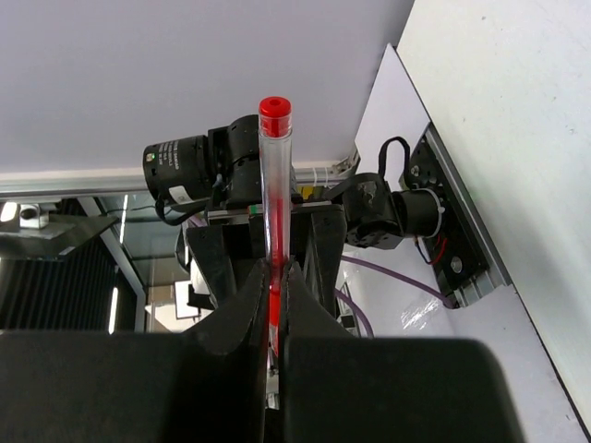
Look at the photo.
(1) I need to know which is nearer the camera, the surface at (87,229) or the surface at (531,101).
Solution: the surface at (531,101)
(2) which of the surface at (65,301) and the surface at (390,263) does the camera see from farther away
Solution: the surface at (65,301)
(3) Which is nearer in depth, the surface at (8,121) or the surface at (319,184)?
Solution: the surface at (8,121)
